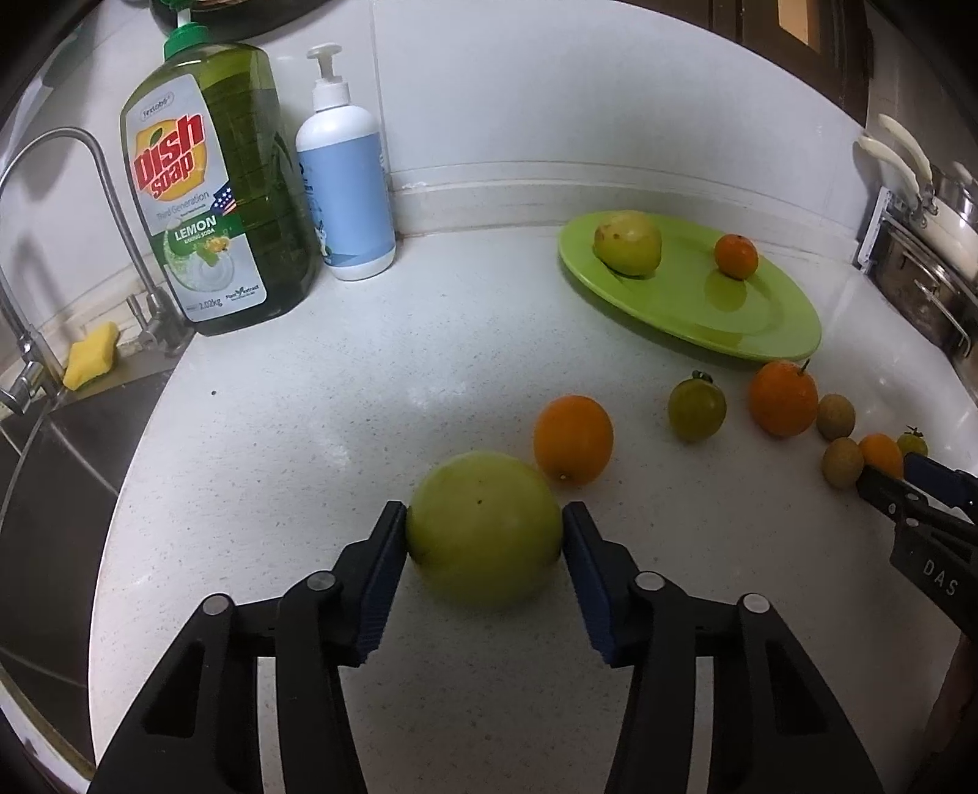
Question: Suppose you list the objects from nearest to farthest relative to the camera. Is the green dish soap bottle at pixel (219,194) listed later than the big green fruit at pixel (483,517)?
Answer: yes

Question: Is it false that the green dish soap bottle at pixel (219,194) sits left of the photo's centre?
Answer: no

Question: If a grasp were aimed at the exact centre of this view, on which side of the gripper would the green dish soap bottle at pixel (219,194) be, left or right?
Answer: left

